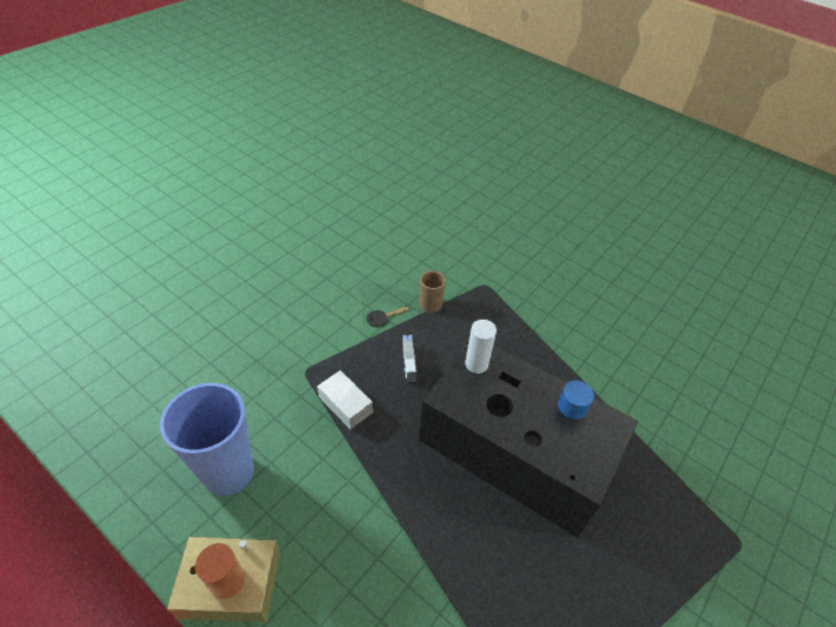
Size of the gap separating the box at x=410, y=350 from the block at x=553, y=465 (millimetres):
45
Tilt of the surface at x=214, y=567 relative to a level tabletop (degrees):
0
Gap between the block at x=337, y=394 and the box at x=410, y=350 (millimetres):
55
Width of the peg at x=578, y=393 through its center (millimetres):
29
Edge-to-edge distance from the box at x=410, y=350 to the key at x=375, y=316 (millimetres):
42
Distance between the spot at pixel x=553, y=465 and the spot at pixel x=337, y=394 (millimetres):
243
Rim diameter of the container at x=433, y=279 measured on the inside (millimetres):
28
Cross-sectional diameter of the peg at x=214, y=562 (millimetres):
29
